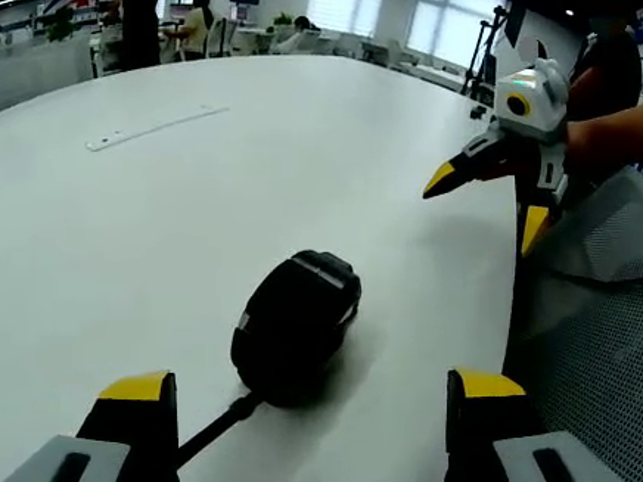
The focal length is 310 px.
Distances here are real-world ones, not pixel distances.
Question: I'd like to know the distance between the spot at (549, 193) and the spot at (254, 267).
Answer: Close to 11 in.

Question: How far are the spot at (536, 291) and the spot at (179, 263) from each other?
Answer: Close to 15 in.

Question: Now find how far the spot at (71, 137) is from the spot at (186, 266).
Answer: Looks like 16 in.

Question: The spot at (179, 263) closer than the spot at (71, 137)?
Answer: yep

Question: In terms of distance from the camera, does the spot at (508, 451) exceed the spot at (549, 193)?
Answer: nope

